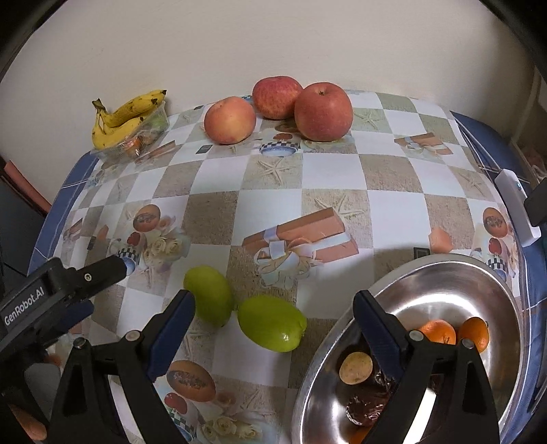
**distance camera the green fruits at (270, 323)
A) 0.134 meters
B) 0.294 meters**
A)

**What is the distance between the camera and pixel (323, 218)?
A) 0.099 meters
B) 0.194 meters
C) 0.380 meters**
B)

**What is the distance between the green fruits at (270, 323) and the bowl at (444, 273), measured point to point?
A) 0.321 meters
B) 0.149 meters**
B)

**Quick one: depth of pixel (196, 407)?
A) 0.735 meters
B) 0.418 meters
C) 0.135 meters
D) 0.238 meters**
C)

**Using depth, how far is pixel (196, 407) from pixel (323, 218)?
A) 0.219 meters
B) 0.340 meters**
A)

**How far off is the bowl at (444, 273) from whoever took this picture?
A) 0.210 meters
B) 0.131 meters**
B)

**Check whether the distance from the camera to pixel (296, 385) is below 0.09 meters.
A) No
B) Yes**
A)

